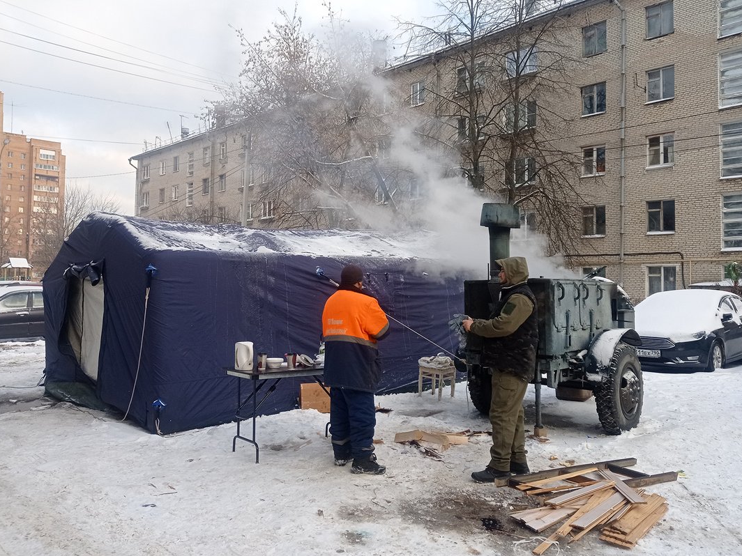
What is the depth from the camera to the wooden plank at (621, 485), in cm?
440.2
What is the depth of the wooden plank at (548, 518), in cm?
397.9
